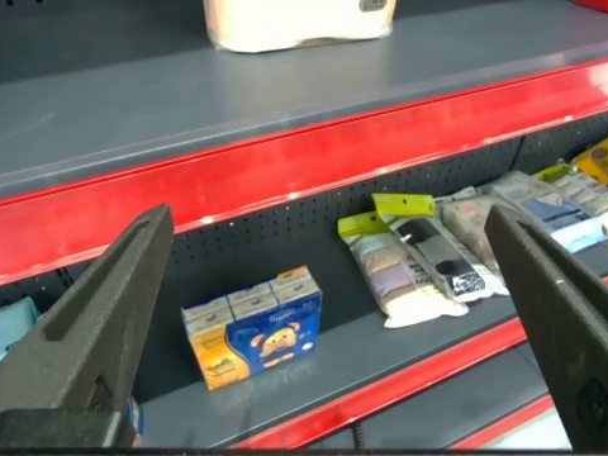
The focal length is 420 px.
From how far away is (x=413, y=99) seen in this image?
273 mm

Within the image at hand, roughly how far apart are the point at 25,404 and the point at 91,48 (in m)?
0.36

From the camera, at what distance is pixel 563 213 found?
2.436 ft

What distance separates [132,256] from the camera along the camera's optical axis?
105mm

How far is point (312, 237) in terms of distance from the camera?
2.530 ft

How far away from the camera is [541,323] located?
0.337 ft

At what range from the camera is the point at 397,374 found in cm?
58.5

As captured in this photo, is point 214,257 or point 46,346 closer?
point 46,346

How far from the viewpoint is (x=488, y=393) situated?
953 mm

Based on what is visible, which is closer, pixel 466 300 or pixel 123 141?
pixel 123 141

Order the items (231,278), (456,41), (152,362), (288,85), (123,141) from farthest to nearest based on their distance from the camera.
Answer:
(231,278)
(152,362)
(456,41)
(288,85)
(123,141)

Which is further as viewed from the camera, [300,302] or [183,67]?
[300,302]

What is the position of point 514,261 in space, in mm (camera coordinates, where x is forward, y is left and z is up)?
(115, -58, -9)

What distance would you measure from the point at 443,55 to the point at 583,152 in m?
0.79

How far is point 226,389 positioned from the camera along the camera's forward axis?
0.57m

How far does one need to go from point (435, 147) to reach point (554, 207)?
59.5 centimetres

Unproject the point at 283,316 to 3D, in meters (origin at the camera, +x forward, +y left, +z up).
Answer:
(0.504, 0.025, -0.107)

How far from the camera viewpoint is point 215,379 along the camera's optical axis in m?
0.54

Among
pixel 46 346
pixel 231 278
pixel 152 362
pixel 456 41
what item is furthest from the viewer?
pixel 231 278

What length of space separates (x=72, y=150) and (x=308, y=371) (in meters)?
0.46

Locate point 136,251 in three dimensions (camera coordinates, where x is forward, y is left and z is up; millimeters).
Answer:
(108, 44, -6)

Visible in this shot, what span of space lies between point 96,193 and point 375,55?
0.748ft

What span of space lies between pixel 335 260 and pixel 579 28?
0.48 m
